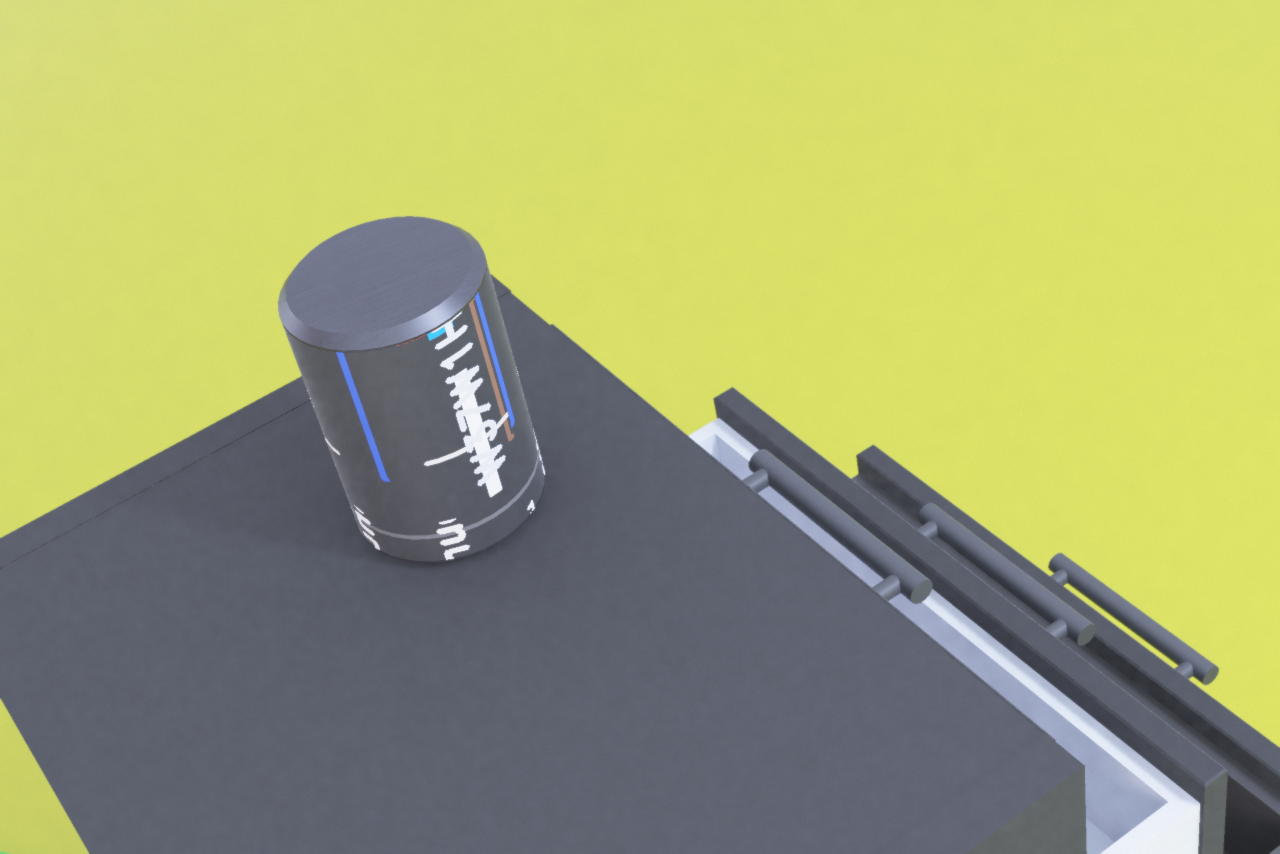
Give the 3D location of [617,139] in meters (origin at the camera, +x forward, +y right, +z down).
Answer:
(1.758, -0.021, -0.269)

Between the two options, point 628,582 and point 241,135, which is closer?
point 628,582

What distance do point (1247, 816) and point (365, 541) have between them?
0.41 meters

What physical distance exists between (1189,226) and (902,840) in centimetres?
105.3

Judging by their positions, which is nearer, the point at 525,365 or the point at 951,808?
the point at 951,808

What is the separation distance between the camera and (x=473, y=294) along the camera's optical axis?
0.64 metres

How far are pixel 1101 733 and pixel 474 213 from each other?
1070mm

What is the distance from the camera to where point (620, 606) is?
0.67 metres

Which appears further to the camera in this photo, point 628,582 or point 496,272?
point 496,272

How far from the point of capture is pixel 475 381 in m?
0.65

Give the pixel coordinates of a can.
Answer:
(415, 387)

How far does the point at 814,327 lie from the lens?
150.2cm

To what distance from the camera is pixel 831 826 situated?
58.0cm

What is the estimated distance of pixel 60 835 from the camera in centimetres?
124.0

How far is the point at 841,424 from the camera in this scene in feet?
4.63

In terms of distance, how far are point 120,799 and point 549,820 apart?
0.15m

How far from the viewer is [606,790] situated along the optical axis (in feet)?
1.99

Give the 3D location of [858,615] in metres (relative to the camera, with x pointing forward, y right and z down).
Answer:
(0.643, 0.075, 0.064)
